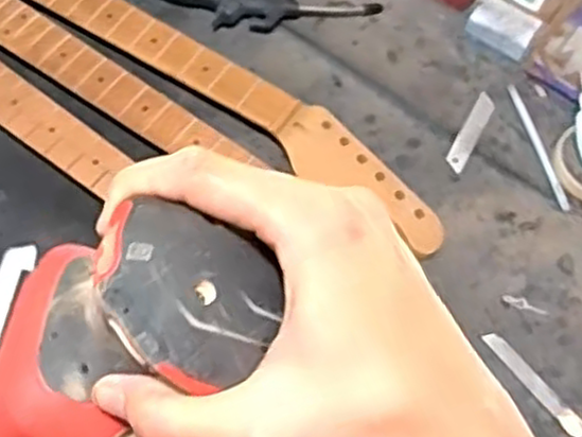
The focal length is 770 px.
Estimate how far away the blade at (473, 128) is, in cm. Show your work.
Edges: (489, 96), (451, 169)
Real size ≈ 8.1 cm
Apparent size = √((489 - 451)² + (169 - 96)²) = 82 px
Distance from the camera = focal length × real size / apparent size = 770 × 8.1 / 82 = 76.1 cm
